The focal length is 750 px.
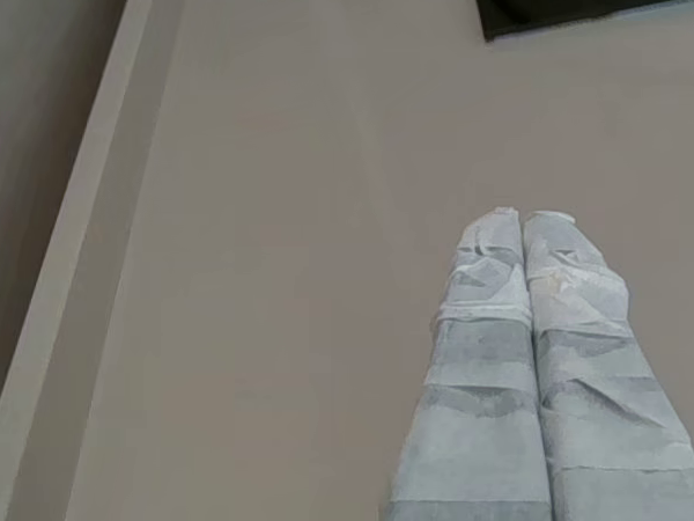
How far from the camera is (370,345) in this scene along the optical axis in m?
0.28

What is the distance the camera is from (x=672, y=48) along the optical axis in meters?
0.34

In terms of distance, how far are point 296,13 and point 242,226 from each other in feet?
0.51

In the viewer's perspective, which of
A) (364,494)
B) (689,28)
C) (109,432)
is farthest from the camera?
(689,28)

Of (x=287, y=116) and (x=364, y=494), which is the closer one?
(x=364, y=494)

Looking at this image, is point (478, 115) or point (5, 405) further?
point (478, 115)

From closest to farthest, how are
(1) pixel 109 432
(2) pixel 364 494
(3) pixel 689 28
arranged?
(2) pixel 364 494 < (1) pixel 109 432 < (3) pixel 689 28

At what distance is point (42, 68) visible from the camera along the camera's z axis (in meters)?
0.42

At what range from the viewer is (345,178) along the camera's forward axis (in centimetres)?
34.2

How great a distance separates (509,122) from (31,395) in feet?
0.72

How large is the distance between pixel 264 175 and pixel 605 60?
16.9cm

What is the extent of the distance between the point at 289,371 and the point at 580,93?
18.2 centimetres

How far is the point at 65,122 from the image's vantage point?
1.397 ft

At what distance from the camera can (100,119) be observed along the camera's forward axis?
14.47 inches

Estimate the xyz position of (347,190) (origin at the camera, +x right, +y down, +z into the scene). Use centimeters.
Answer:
(0.2, -3.0, 33.7)

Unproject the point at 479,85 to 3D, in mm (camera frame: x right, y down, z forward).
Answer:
(64, -84, 359)

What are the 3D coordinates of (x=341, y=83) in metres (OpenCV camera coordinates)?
(-0.001, -0.087, 0.383)

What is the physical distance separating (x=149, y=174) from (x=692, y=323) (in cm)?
25.4

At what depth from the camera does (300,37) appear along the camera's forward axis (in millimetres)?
415

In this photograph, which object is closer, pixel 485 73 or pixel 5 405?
pixel 5 405

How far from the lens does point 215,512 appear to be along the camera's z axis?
0.26 m

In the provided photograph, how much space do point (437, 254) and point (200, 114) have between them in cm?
15.9

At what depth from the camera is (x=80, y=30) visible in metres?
0.46
